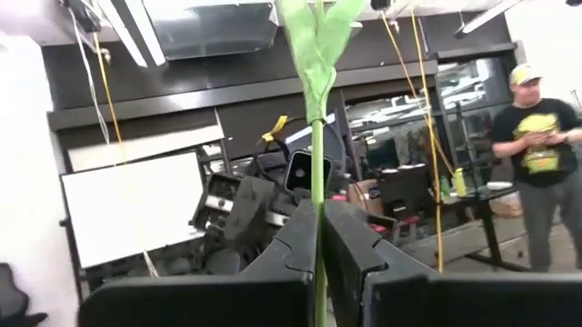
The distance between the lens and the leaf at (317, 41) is 0.4 feet.
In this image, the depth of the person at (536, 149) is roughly 7.1 feet.
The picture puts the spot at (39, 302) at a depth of 8.4 feet.
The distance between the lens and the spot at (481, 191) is 8.7 feet.
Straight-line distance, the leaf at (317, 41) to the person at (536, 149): 8.9 feet.
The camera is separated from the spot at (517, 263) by 9.1 feet.
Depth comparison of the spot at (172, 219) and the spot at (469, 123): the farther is the spot at (469, 123).
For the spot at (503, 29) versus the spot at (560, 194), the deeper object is the spot at (503, 29).
